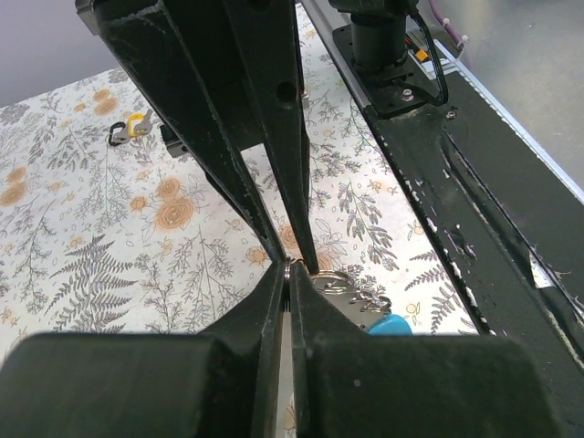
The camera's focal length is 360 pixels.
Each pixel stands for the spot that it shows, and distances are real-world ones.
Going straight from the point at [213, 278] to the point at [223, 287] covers 15 mm.
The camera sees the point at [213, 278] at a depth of 332 mm.
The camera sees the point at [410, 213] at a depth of 324 mm.
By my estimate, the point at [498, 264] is 281 mm from the camera.
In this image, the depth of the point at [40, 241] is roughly 412 mm.
